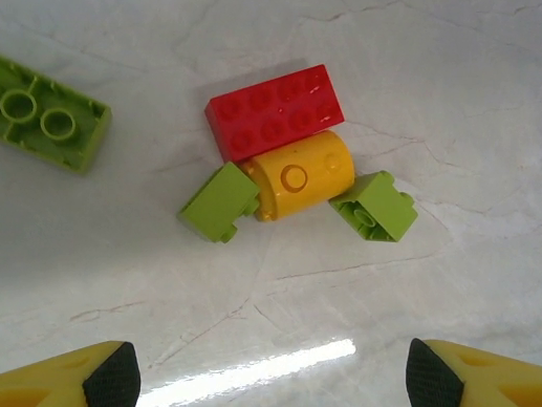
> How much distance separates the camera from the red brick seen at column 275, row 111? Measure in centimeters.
20.1
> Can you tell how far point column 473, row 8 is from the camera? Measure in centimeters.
26.6
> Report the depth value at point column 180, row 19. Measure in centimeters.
20.8
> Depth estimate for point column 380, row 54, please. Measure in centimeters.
24.3
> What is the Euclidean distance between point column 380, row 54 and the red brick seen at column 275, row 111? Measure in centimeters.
8.6
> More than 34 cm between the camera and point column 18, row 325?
no
